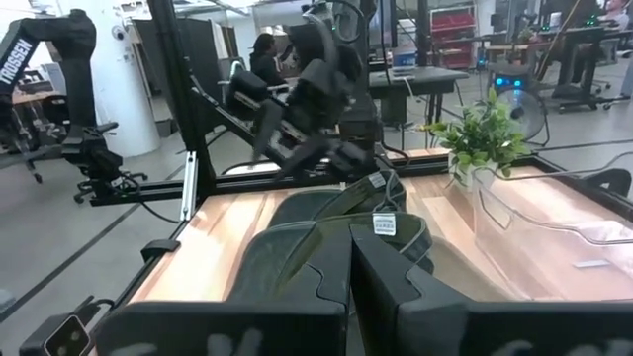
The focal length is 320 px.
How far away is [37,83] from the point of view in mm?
3464

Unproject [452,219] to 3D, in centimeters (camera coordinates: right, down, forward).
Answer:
(22.5, 6.6, 53.5)

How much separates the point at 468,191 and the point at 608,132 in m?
3.583

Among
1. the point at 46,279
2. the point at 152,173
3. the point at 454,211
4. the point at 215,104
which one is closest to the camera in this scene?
the point at 454,211

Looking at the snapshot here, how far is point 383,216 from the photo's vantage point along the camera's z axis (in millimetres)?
335

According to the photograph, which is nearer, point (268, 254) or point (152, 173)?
point (268, 254)

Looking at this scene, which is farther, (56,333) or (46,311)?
(46,311)

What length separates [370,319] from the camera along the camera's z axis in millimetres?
78

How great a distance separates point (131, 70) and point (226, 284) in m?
4.155

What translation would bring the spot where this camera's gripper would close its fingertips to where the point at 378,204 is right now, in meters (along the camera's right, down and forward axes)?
(0.073, 0.015, 0.331)

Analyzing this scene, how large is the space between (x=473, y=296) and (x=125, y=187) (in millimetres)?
766

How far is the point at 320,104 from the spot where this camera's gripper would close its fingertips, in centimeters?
27.6

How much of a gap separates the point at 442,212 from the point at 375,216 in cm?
26.7

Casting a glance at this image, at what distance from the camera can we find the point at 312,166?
39.7 centimetres

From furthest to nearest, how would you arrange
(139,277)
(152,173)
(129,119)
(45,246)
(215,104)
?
(129,119) → (152,173) → (45,246) → (215,104) → (139,277)

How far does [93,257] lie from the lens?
7.197ft

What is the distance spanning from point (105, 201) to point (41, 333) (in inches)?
19.36

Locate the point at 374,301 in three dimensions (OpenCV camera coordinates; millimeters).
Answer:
(13, 28, 75)

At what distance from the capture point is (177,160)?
147.76 inches

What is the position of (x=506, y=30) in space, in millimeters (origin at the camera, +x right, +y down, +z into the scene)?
(2281, -1802, 3831)

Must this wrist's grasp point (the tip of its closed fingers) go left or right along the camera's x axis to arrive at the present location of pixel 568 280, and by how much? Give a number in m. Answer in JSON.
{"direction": "right", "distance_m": 0.289}

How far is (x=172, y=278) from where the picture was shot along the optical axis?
470 millimetres

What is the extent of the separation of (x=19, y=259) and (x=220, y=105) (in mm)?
2603

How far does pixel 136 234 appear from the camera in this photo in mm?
2427

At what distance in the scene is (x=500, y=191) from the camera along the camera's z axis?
0.603 metres

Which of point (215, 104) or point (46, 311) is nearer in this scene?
point (215, 104)

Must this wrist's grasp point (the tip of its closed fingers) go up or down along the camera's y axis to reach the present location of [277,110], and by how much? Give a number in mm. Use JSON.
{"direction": "up", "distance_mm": 98}
